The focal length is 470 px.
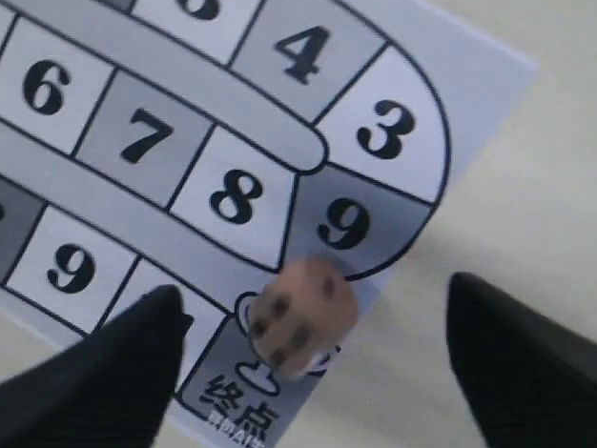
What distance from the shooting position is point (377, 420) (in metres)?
0.207

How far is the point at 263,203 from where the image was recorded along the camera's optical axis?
195 millimetres

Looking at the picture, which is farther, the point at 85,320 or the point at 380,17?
the point at 85,320

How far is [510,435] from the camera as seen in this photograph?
0.090 metres

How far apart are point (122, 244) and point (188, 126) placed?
59 millimetres

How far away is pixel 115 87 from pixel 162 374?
133 mm

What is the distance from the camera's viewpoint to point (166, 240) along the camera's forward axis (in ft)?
0.665

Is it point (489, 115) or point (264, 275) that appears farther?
point (264, 275)

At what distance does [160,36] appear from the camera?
0.188 meters

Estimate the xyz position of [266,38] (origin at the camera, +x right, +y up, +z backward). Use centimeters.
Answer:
(-1.3, 7.4, -18.4)

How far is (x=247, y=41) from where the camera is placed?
0.185m

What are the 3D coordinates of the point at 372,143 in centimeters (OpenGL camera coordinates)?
(3.0, 3.2, -18.7)

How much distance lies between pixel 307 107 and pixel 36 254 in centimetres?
13.5

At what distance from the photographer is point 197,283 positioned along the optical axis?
0.205 metres

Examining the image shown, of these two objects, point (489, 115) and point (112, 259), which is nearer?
point (489, 115)

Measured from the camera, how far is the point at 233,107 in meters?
0.190

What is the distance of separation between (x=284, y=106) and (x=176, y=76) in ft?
0.151

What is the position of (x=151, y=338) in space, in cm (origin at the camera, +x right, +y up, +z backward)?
(-3.0, -2.4, -9.9)

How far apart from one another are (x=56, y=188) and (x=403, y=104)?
15.0cm

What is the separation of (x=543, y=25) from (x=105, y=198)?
0.187 meters

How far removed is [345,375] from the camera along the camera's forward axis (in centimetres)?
20.5
